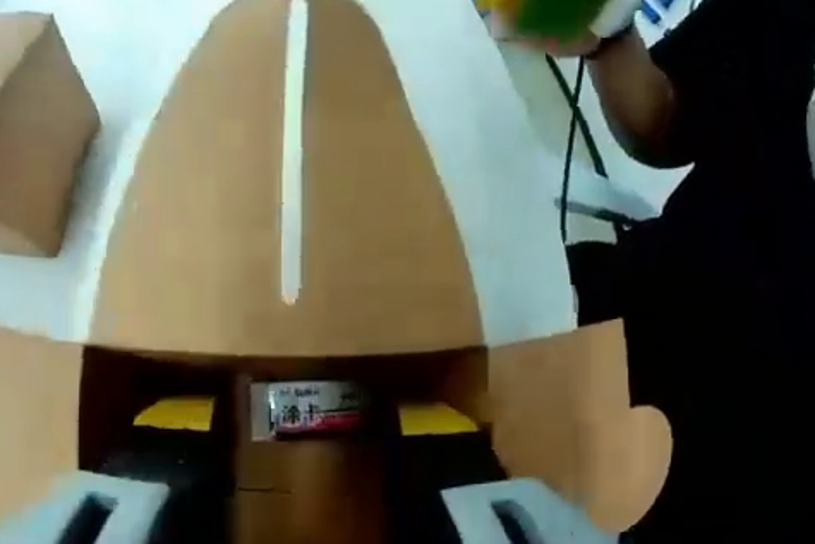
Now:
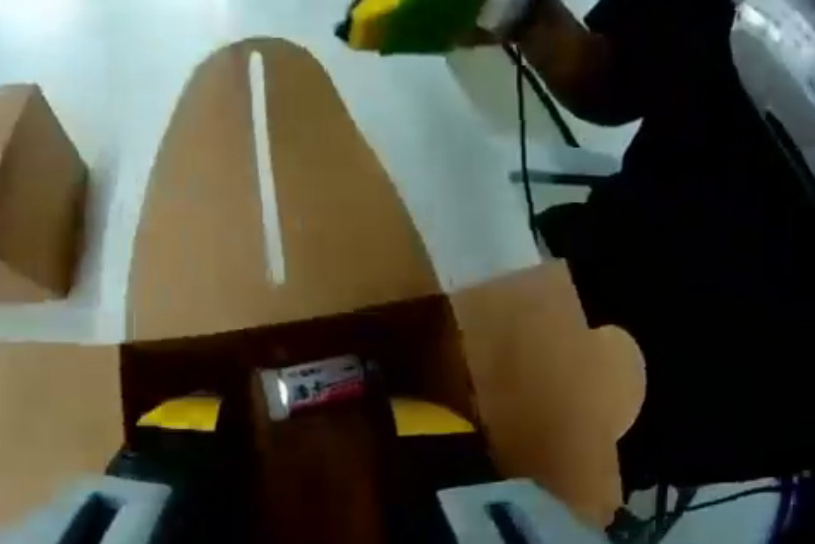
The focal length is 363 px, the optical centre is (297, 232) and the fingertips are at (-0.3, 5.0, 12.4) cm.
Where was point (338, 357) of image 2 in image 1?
[341, 382]
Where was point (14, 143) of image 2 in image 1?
[15, 78]
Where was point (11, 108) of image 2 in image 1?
[18, 39]
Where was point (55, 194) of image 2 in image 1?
[56, 141]
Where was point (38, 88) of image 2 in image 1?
[53, 19]
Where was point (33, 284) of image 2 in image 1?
[22, 238]
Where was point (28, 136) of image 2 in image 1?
[32, 72]
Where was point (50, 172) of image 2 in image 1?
[54, 115]
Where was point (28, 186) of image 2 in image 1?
[24, 128]
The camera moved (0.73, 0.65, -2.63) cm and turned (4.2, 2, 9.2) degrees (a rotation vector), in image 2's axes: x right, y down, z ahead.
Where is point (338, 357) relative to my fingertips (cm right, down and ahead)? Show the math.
Same point in image 1: (341, 382)
Lens distortion: too large to triangulate
Depth by eye ~ 11.7 cm
Right of the camera ~ 1.4 cm
Down from the camera ~ 4.3 cm
From the fingertips = (right, down, depth) - fingertips = (1.4, 4.3, 11.7) - (-0.3, 5.0, 12.4) = (1.7, -0.7, -0.7) cm
Between the fingers? yes
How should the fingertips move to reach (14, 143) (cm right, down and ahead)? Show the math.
Same point in image 1: (15, 78)
Lens distortion: too large to triangulate
Depth by eye ~ 13.1 cm
Right of the camera ~ -13.7 cm
Down from the camera ~ -4.3 cm
From the fingertips = (right, down, depth) - fingertips = (-13.7, -4.3, 13.1) - (-0.3, 5.0, 12.4) = (-13.4, -9.3, 0.7) cm
Between the fingers? no
